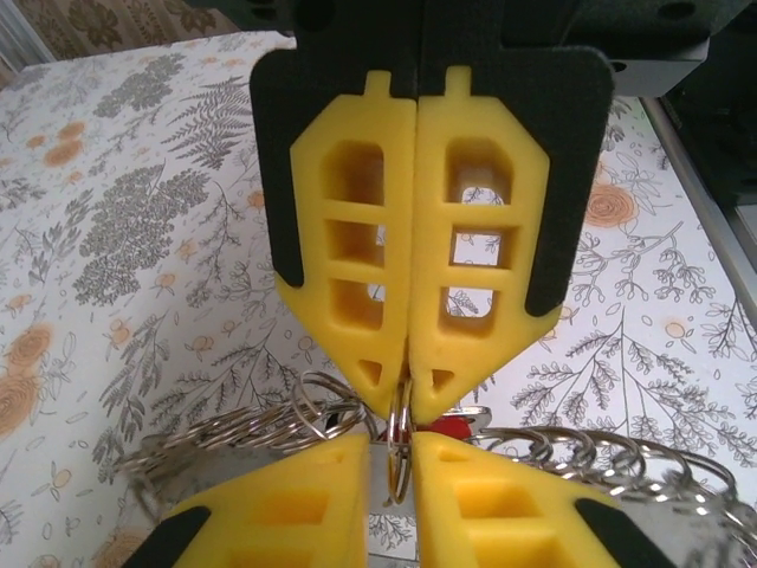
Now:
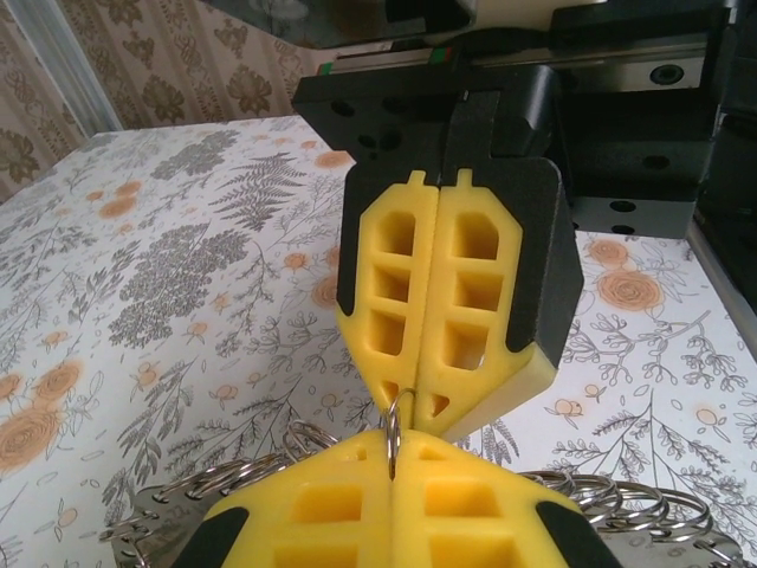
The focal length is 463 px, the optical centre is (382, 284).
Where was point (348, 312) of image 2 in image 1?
[295, 284]
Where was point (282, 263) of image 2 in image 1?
[245, 202]
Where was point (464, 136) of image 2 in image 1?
moved
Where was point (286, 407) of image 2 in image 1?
[264, 353]
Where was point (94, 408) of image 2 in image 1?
[71, 371]
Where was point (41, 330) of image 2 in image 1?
[3, 295]
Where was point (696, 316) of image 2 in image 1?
[668, 229]
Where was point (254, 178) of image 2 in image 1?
[207, 108]
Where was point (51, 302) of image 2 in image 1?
[8, 264]
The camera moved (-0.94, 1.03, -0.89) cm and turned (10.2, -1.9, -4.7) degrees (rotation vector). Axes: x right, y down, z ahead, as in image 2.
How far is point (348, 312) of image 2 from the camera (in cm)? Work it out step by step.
Same point in image 1: (295, 284)
Lens distortion: small
With the camera's turn undone = (295, 284) rotated by (-10.2, 1.9, 4.7) degrees = (307, 360)
Shift in y = 360 - 312 = 48 px
Pixels from centre = 360 - 284 = 76 px
Depth = (focal length * move down - pixels from centre * move ahead) / shift = (463 * 1.03 - 76 * (-0.89)) / 48 = (476.89 - (-67.64)) / 48 = 544.53 / 48 = 11.3 cm
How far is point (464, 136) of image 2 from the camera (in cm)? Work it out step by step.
Same point in image 1: it moved, so can't triangulate
Estimated depth ≈ 10.1 cm
